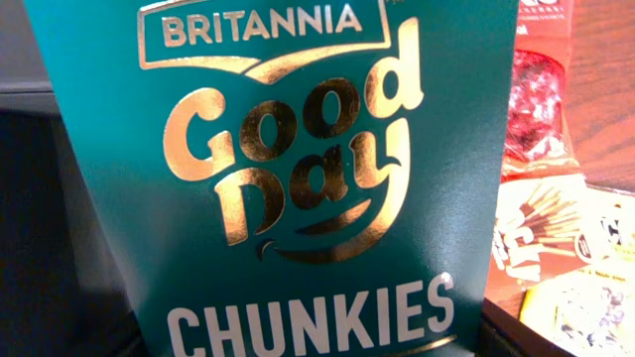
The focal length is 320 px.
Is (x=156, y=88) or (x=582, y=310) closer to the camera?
(x=156, y=88)

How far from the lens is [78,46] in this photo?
5.0 centimetres

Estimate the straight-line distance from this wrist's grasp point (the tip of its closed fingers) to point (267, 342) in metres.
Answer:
0.035

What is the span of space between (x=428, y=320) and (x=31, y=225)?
20.2cm

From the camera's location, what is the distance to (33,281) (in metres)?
0.166

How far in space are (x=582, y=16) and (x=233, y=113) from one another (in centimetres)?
31.9

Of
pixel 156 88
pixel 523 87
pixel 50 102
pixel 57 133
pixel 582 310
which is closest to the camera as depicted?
pixel 156 88

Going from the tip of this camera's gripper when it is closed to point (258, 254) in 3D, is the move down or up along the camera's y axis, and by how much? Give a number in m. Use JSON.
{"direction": "up", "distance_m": 0.020}

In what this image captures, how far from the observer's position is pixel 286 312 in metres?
0.061

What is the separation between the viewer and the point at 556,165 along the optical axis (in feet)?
0.747

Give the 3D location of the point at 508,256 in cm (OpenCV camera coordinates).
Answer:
(13.2, 5.4, 22.3)

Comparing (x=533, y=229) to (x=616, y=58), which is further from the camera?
(x=616, y=58)

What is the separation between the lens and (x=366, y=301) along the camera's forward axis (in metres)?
0.062

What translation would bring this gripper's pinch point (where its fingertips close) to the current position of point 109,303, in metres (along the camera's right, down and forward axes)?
(-0.137, 0.048, 0.114)

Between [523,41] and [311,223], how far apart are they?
0.760 feet

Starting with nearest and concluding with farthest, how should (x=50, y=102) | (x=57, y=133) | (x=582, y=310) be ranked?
(x=50, y=102)
(x=57, y=133)
(x=582, y=310)

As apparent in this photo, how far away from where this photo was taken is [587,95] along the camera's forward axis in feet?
0.855

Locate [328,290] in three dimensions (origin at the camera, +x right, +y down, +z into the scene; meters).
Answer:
(0.002, 0.021, 0.061)

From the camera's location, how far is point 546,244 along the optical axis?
0.739 feet

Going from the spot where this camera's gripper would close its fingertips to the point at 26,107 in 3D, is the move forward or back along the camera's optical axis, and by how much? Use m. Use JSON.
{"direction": "forward", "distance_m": 0.054}

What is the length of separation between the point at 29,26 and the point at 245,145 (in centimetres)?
13.6

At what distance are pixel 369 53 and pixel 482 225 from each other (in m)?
0.039

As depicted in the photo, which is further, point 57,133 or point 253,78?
point 57,133

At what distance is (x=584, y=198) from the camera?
23.0 cm

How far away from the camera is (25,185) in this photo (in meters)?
0.165

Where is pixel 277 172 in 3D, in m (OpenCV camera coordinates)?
(-0.007, -0.001, 0.055)

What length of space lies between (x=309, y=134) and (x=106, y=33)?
35mm
